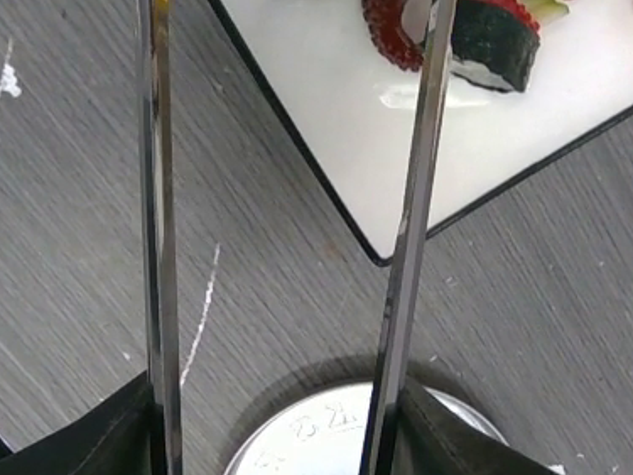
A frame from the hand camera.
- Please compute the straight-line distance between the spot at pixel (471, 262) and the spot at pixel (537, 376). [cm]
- 6.0 centimetres
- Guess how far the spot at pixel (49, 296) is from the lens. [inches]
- 10.2 inches
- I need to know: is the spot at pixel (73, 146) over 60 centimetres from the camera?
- no
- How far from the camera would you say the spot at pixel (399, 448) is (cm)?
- 11.9 centimetres
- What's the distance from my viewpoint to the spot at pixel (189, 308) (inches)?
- 10.4 inches
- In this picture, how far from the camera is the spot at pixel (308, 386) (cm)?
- 27.7 centimetres
